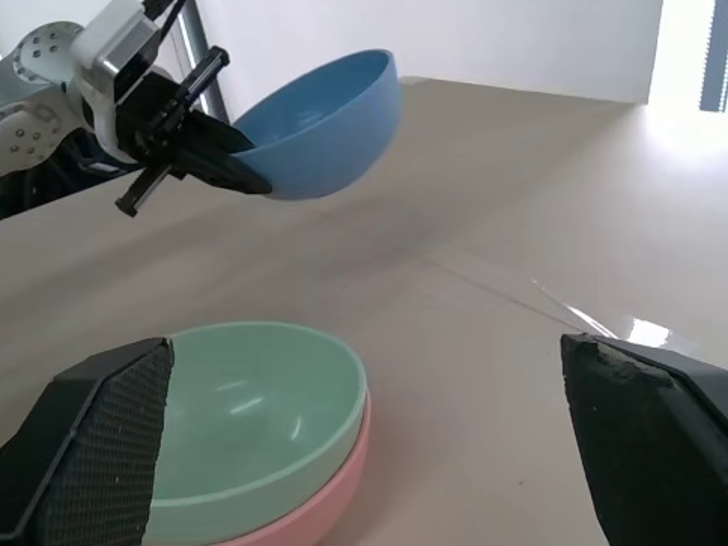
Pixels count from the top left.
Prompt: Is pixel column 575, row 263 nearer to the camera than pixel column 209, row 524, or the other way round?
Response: Pixel column 209, row 524

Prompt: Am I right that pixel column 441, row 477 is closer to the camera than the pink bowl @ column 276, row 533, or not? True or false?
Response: False

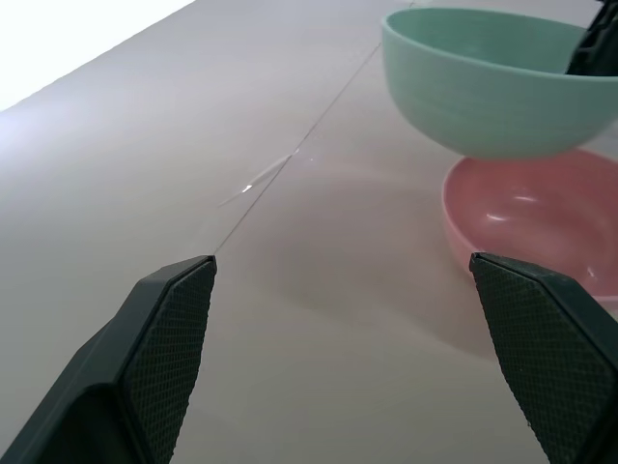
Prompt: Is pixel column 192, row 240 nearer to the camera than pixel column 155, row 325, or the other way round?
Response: Pixel column 155, row 325

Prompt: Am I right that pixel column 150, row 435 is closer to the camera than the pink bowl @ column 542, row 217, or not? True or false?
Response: True

